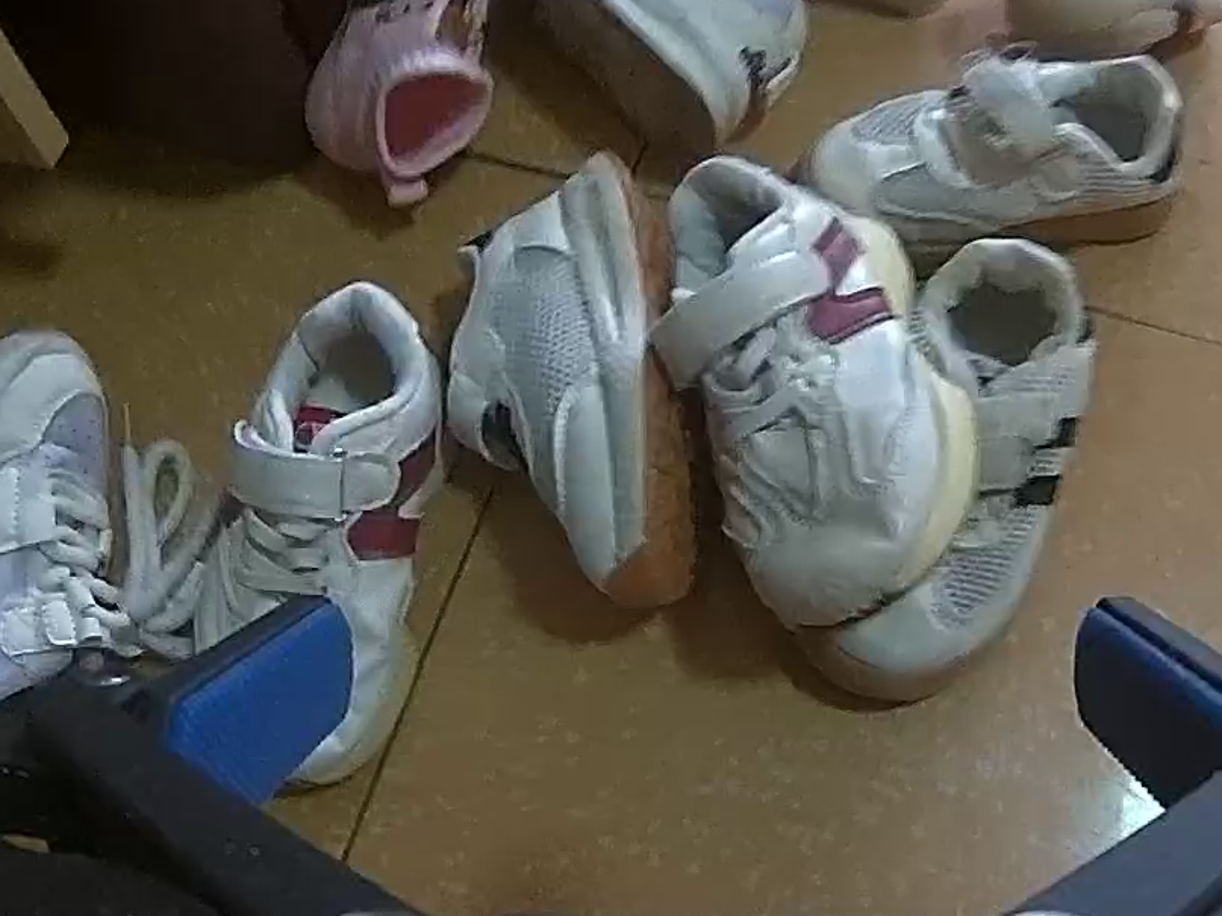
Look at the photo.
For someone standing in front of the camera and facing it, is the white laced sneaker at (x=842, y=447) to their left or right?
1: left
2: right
1

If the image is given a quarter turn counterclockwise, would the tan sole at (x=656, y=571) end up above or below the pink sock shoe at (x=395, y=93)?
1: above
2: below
1

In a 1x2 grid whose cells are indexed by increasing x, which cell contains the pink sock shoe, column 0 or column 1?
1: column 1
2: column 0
2

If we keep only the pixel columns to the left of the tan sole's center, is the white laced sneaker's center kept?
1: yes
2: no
2

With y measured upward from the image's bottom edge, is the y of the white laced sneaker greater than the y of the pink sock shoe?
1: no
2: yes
1

